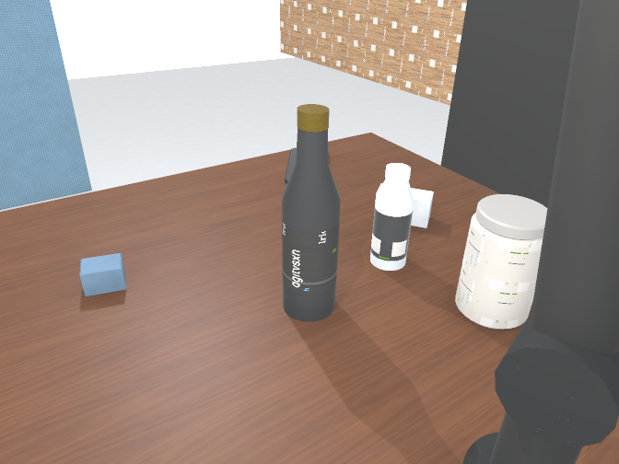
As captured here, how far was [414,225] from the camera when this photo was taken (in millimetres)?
752

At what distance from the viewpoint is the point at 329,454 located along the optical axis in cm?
42.3

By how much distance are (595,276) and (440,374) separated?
0.913 ft

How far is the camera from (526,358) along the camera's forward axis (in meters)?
0.279

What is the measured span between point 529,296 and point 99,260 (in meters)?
0.486

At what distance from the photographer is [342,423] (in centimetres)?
44.9

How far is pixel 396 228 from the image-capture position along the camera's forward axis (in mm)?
620

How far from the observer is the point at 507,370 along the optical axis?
29.0cm

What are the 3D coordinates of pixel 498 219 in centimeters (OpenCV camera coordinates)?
(19.1, -1.3, 50.0)

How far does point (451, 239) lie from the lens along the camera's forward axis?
0.720 meters

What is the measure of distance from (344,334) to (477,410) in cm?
15.6

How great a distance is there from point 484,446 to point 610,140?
0.880 ft

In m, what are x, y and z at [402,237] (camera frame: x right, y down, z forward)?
(0.118, 0.006, 0.629)

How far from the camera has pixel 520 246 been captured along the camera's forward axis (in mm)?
493

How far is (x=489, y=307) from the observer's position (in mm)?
538

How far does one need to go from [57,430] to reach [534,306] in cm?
39.6

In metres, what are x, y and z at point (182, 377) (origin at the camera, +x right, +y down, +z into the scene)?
(-0.119, 0.138, 0.497)
